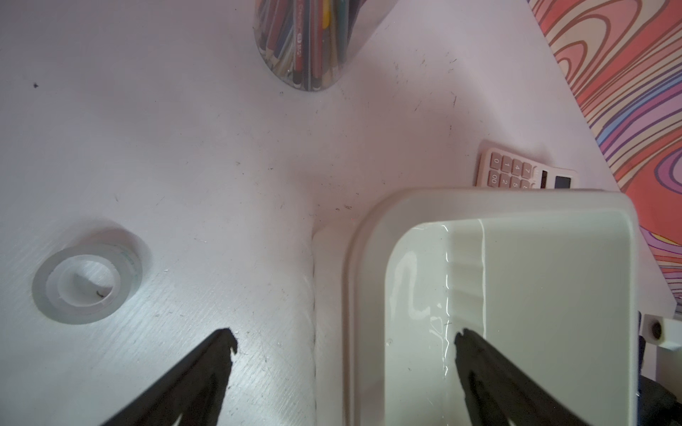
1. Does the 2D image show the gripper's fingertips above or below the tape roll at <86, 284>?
Below
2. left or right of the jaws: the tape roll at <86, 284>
left
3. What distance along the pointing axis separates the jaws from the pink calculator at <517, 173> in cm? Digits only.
23.3
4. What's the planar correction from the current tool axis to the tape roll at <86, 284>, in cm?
17.4 to the left, 2.8 down
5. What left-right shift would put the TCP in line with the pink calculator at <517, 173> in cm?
22.8 to the right
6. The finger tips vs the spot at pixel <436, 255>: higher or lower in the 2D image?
Lower
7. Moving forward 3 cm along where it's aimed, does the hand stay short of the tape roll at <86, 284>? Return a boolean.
True
